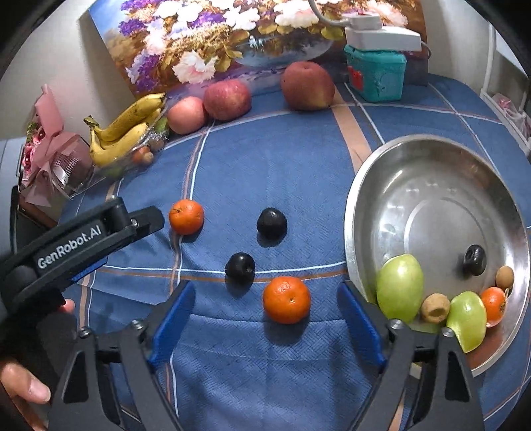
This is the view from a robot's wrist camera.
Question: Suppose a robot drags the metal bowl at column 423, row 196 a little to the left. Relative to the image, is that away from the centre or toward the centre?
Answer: toward the centre

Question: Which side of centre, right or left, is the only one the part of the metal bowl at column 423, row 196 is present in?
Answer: right

